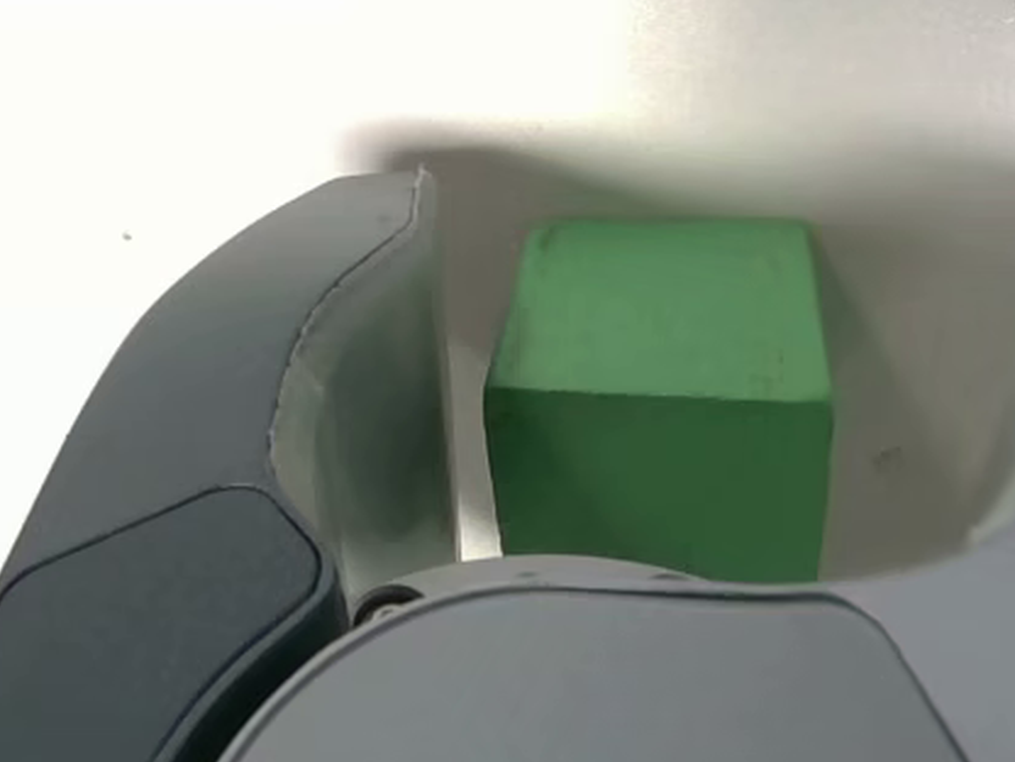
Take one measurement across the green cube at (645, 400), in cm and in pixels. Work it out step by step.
Physical span ≈ 3.8 cm
Endpoints: (486, 400), (830, 400)
Span in the image = 830 − 486 = 344 px
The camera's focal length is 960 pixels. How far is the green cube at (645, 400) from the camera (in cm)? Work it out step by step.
Distance = focal length × physical span / span in the image = 960 × 3.8 / 344 = 10.6 cm
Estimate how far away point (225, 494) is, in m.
0.07
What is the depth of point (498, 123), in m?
0.14
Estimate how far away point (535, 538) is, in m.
0.12
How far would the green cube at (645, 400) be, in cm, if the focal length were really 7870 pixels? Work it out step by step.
Distance = focal length × physical span / span in the image = 7870 × 3.8 / 344 = 86.9 cm
